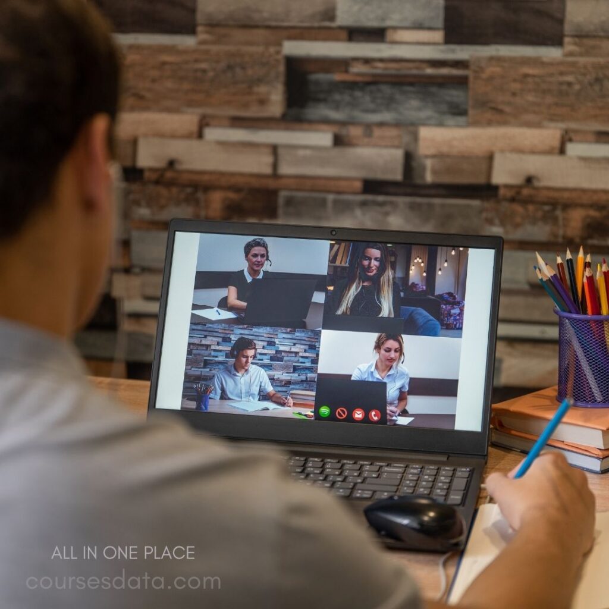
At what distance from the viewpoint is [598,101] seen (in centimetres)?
170

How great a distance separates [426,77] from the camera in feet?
5.78

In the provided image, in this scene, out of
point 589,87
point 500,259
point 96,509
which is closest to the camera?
point 96,509

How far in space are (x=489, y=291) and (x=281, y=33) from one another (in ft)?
3.55

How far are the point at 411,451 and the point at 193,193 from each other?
3.67 feet

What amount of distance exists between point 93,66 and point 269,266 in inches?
25.4

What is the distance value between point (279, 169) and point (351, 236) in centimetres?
84

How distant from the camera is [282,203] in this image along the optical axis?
186cm

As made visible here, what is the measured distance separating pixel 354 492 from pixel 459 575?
0.18 m

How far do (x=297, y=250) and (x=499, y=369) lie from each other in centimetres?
91

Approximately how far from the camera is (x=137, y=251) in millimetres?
1927

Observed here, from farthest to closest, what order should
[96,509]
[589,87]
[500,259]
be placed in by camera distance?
[589,87] → [500,259] → [96,509]

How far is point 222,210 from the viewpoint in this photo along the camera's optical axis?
6.17ft

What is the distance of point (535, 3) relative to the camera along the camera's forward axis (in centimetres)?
170

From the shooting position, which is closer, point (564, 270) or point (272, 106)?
point (564, 270)

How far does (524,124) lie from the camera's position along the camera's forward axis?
1.74 meters

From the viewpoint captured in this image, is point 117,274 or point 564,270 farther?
point 117,274

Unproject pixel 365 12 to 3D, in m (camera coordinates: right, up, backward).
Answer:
(0.15, 0.71, -1.76)

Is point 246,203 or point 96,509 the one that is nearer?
point 96,509

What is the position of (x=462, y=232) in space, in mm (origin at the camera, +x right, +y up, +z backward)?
(392, 179, -1797)

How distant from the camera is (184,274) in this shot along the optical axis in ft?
3.53

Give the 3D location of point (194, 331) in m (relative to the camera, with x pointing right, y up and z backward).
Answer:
(-0.16, -0.04, -1.06)

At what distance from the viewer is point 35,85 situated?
1.28 feet
